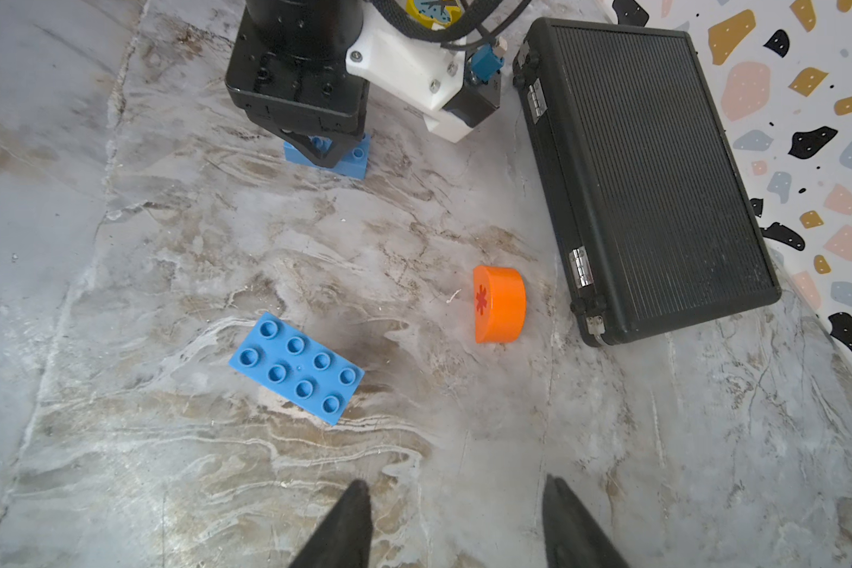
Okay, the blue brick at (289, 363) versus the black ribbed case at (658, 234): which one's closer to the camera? The blue brick.
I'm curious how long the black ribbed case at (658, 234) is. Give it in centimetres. Around 29 centimetres.
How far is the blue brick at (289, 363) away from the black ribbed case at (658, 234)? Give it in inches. Around 12 inches.
